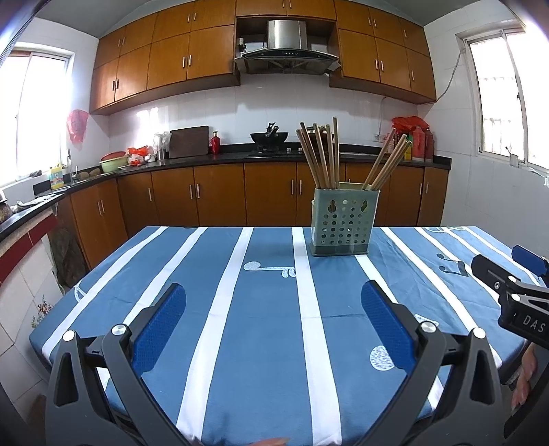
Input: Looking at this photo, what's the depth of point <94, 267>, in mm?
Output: 1110
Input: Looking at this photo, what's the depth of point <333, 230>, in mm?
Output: 409
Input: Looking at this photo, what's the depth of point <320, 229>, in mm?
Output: 407
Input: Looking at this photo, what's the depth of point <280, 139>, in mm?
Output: 1597
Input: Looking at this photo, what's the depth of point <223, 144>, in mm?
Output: 1902
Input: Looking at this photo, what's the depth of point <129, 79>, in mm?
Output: 1272
